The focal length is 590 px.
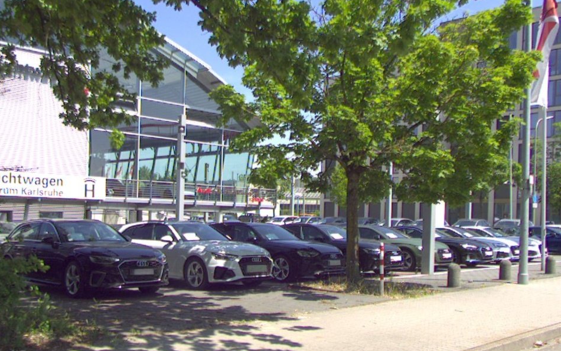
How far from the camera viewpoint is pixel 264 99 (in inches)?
506

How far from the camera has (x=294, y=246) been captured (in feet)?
45.2

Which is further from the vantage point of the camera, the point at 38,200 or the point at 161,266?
the point at 38,200

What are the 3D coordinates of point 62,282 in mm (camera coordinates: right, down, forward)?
(-3924, 1845, 10024)

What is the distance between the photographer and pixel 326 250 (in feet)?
45.5

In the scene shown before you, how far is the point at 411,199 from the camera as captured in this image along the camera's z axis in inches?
552

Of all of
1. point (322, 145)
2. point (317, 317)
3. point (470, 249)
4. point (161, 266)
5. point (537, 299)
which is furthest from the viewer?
point (470, 249)

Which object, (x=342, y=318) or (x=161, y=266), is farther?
(x=161, y=266)

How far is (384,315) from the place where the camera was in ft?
28.3

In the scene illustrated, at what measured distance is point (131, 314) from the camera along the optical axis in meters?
7.66

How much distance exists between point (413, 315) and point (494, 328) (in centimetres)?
109

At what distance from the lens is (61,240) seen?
10322 mm

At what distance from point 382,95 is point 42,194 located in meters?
18.3

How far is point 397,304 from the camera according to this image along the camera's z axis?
9.67m

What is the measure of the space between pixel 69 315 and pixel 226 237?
244 inches

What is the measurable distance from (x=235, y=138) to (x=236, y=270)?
119 inches

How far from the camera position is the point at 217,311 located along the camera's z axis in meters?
8.33

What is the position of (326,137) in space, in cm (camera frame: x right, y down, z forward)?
(105, -86, 1456)

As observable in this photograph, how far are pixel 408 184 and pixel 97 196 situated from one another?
1697 centimetres

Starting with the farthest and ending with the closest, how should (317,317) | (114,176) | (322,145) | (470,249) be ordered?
1. (114,176)
2. (470,249)
3. (322,145)
4. (317,317)

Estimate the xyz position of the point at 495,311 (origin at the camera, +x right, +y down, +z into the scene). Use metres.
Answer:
(3.28, 2.04, 9.60)

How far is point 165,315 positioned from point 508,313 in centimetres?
527

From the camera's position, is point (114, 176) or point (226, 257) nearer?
point (226, 257)
